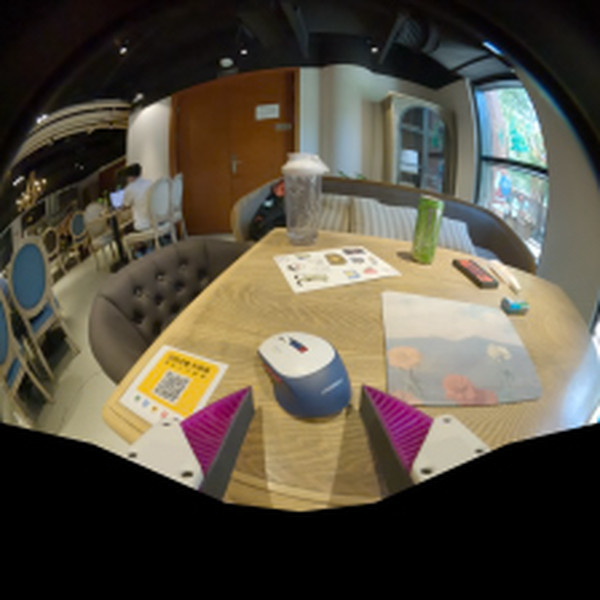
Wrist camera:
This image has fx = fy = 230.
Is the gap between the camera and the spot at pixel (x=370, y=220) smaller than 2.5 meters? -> Yes
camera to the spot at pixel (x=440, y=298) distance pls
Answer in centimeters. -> 36.1 centimeters
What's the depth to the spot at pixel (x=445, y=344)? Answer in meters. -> 0.264 meters
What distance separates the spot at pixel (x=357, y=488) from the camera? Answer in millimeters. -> 132 millimeters
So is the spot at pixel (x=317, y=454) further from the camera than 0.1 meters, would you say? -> Yes
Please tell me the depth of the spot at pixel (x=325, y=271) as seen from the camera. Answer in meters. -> 0.435 meters
